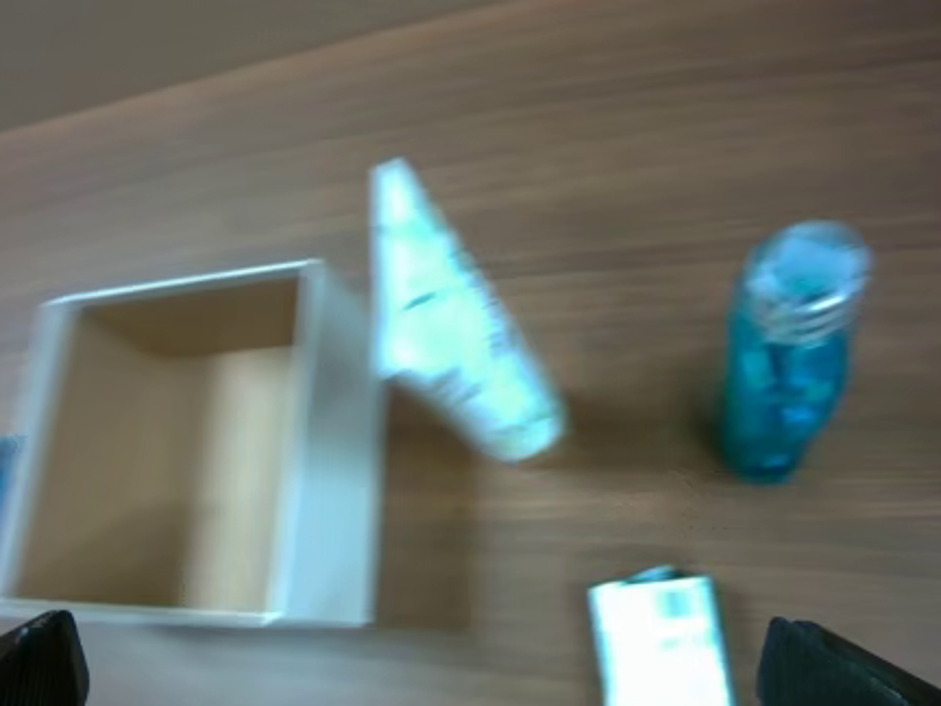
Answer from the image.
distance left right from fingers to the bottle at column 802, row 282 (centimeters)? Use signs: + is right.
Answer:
11.3
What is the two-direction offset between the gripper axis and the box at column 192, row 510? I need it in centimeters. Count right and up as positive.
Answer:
-16.8, -20.0
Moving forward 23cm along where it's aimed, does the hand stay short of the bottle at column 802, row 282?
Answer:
no
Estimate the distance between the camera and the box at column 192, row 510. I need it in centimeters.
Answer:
47.4
